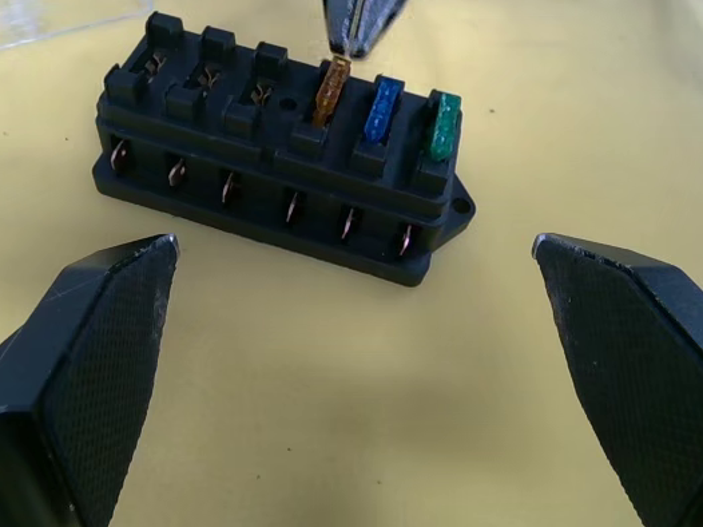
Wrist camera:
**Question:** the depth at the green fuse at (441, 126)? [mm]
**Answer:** 130

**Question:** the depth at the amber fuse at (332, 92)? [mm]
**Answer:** 133

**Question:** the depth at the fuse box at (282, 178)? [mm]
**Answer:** 132

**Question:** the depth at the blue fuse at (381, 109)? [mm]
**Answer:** 132

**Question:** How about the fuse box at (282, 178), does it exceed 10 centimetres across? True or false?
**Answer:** false

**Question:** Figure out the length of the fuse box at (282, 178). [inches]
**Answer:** 4.1

